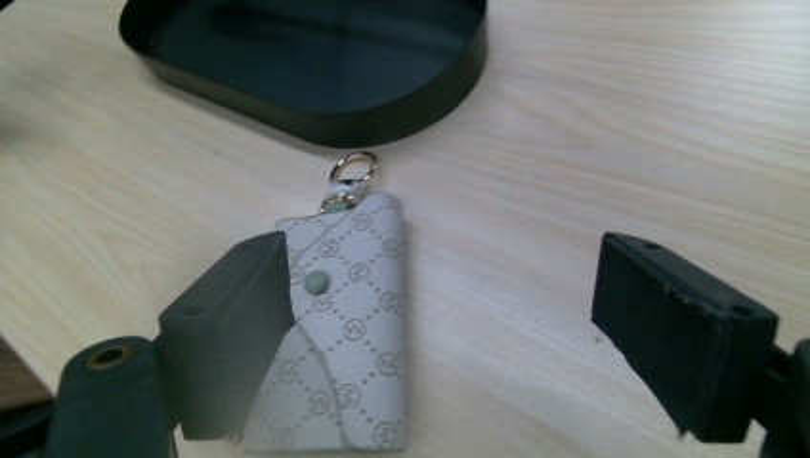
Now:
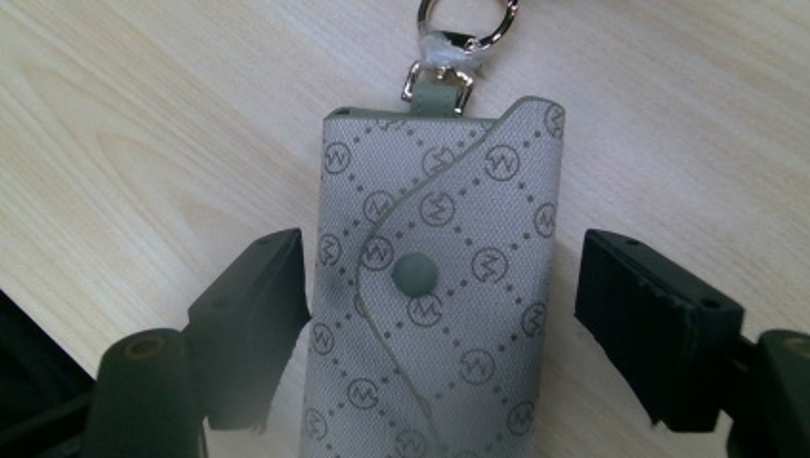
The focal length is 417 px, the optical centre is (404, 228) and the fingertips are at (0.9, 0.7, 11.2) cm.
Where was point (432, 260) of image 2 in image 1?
[326, 274]
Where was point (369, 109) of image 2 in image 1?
[301, 220]
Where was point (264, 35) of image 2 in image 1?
[247, 199]
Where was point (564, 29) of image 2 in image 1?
[407, 173]
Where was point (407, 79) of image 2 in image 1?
[322, 204]
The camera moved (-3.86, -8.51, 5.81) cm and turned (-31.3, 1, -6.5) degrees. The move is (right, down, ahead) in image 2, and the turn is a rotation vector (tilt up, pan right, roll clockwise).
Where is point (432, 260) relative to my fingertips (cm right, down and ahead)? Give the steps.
Match in image 1: (326, 274)
Lens distortion: small
Without the rotation = (326, 274) rotated by (31.3, -1, 6.5) degrees = (319, 22)
Parallax in y = 22 - 260 = -238 px
Pixels from centre = 22 - 228 = -206 px
Depth = (focal length * move down - pixels from centre * move ahead) / parallax = (417 * (-8.51) - (-206) * 5.81) / (-238) = (-3548.67 - (-1196.86)) / (-238) = -2351.81 / (-238) = 9.9 cm
Right of the camera = (x - centre x) * depth / focal length = (432 - 404) * 9.9 / 417 = 0.7 cm
Down from the camera = (y - centre y) * depth / focal length = (260 - 228) * 9.9 / 417 = 0.8 cm
From the fingertips = (right, down, depth) - fingertips = (0.7, 0.8, 9.9) - (0.9, 0.7, 11.2) = (-0.2, 0.1, -1.3) cm
Between the fingers? yes
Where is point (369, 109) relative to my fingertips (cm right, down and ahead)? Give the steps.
Match in image 1: (301, 220)
Lens distortion: small
Without the rotation = (301, 220) rotated by (31.3, -1, 6.5) degrees = (289, -53)
Parallax in y = -53 - 109 = -162 px
Pixels from centre = -53 - 228 = -281 px
Depth = (focal length * move down - pixels from centre * move ahead) / parallax = (417 * (-8.51) - (-281) * 5.81) / (-162) = (-3548.67 - (-1632.61)) / (-162) = -1916.06 / (-162) = 11.8 cm
Right of the camera = (x - centre x) * depth / focal length = (369 - 404) * 11.8 / 417 = -1.0 cm
Down from the camera = (y - centre y) * depth / focal length = (109 - 228) * 11.8 / 417 = -3.4 cm
From the fingertips = (right, down, depth) - fingertips = (-1.0, -3.4, 11.8) - (0.9, 0.7, 11.2) = (-1.9, -4.1, 0.6) cm
Between the fingers? no
